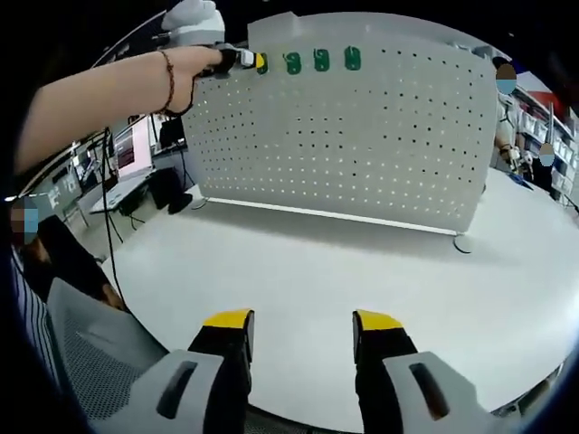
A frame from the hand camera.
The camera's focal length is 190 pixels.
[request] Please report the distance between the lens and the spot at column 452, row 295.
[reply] Around 211 mm.
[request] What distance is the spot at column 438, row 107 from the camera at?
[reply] Around 207 mm.
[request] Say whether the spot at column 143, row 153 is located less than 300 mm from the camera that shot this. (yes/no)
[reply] No.
